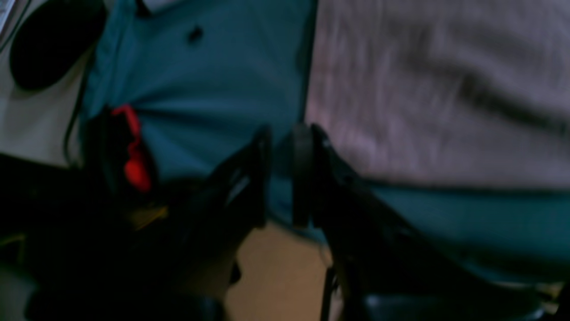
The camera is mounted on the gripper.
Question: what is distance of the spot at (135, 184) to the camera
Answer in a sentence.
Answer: Relative to the camera, the spot at (135, 184) sits at a depth of 16.0 centimetres.

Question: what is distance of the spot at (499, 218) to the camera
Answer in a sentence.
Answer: Relative to the camera, the spot at (499, 218) sits at a depth of 15.6 centimetres.

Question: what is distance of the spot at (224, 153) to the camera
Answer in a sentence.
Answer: Relative to the camera, the spot at (224, 153) sits at a depth of 18.5 centimetres.

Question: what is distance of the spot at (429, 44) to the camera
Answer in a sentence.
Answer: Relative to the camera, the spot at (429, 44) sits at a depth of 18.6 centimetres.

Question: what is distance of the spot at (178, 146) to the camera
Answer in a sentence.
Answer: Relative to the camera, the spot at (178, 146) sits at a depth of 18.9 centimetres.

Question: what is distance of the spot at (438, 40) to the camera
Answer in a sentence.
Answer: Relative to the camera, the spot at (438, 40) sits at a depth of 18.6 centimetres.

